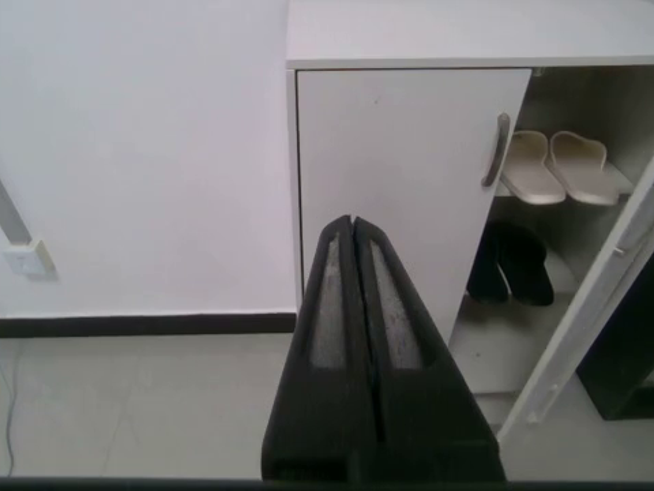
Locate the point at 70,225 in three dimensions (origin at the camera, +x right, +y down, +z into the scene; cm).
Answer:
(-48.8, -3.7, 83.2)

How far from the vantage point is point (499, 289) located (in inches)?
28.51

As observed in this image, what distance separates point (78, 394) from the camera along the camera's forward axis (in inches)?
36.50

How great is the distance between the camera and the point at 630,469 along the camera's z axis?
2.801 ft

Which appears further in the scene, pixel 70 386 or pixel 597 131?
pixel 70 386

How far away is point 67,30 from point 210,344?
668 millimetres

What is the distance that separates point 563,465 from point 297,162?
0.807m

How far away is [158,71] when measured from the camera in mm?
663

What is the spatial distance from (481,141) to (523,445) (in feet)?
2.253

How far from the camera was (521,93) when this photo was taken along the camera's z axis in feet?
1.460

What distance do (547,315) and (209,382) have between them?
0.697 m

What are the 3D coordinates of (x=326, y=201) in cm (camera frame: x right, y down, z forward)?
(-0.1, -5.0, 50.3)

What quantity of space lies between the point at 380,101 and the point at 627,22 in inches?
13.17

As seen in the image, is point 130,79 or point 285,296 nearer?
point 130,79

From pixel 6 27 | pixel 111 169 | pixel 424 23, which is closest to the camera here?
pixel 424 23

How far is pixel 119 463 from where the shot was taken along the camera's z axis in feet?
2.730

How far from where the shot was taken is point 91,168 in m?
0.757

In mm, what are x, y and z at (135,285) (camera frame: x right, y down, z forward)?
(-411, 86, 942)

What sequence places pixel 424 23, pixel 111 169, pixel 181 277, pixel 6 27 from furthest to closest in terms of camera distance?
pixel 181 277, pixel 111 169, pixel 6 27, pixel 424 23

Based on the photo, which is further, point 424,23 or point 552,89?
point 552,89

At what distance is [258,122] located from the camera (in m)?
0.721

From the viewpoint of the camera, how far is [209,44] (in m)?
0.644

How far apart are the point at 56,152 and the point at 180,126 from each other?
8.65 inches
